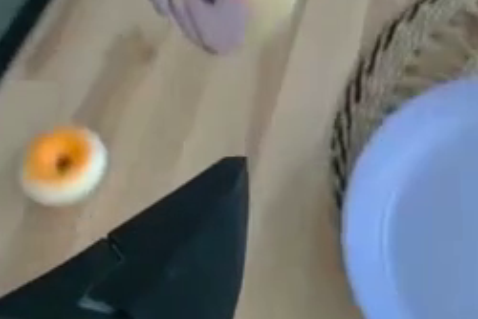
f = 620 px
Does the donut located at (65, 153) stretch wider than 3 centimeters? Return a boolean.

True

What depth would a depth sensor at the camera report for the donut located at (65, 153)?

Approx. 36.2 centimeters.

